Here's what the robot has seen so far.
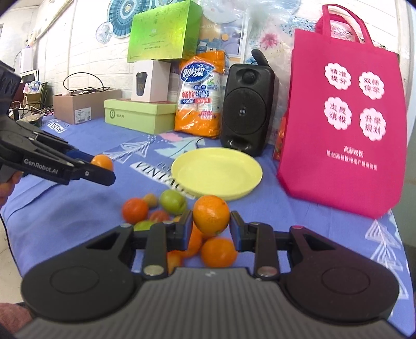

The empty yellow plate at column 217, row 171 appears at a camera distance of 16.5 inches.
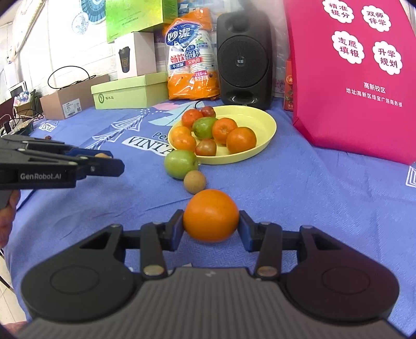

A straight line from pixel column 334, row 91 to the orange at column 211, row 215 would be 11.2 inches long.
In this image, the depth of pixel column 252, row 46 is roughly 13.7 inches.
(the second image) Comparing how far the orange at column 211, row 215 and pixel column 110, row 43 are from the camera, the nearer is the orange at column 211, row 215.
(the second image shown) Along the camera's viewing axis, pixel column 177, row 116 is 17.0 inches out.
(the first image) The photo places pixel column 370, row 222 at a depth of 11.2 inches.
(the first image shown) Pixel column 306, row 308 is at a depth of 1.5 inches.
